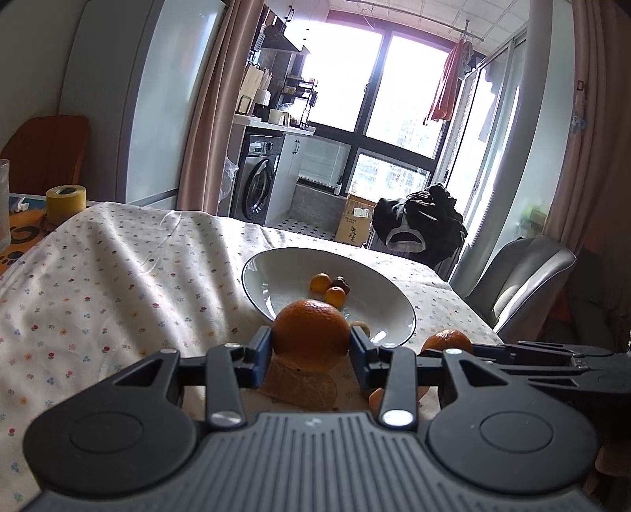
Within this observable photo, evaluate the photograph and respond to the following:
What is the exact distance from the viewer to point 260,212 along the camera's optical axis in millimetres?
2153

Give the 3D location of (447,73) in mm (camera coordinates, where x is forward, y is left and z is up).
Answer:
(1745, -1059, 1476)

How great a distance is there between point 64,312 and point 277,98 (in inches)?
113.58

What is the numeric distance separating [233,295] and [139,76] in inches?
33.61

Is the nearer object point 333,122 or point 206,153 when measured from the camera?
point 206,153

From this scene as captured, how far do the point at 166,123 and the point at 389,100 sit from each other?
88.40 inches

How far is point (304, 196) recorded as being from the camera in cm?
287.6

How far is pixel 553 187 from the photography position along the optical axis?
994 millimetres

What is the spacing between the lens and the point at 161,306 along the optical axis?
10.38 inches

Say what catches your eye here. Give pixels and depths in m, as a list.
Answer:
- grey chair (521, 276): 0.987 m
- dark garment (418, 225): 1.224 m
- white bowl (276, 272): 0.372 m
- floral tablecloth (118, 284): 0.277 m

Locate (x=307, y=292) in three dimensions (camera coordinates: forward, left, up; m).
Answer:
(0.373, 0.005, -0.039)

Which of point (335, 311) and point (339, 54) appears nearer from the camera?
point (335, 311)

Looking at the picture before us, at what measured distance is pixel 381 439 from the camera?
51 millimetres

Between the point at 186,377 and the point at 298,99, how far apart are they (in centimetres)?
299.8

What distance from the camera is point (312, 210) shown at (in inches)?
114.40

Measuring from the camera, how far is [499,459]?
3.9 cm

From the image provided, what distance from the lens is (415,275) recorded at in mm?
539

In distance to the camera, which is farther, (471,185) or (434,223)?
(471,185)
